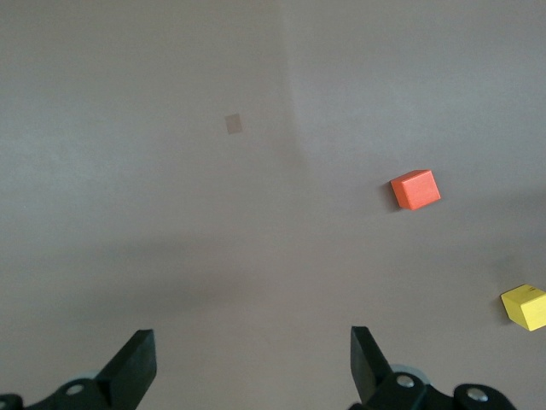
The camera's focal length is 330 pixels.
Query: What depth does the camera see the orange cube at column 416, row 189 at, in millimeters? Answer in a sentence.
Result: The orange cube at column 416, row 189 sits 504 mm from the camera.
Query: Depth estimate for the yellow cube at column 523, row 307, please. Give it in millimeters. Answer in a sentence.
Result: The image puts the yellow cube at column 523, row 307 at a depth of 528 mm.
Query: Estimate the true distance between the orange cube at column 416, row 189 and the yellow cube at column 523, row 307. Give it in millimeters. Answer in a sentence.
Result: Between the orange cube at column 416, row 189 and the yellow cube at column 523, row 307, the distance is 265 mm.
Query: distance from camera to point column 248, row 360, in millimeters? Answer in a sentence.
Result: Along the camera's viewing axis, point column 248, row 360 is 572 mm out.
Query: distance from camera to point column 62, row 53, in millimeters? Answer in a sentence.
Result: Point column 62, row 53 lies at roughly 518 mm from the camera.
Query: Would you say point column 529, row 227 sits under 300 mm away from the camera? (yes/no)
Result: no
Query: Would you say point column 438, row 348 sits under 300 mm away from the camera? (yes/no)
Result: no
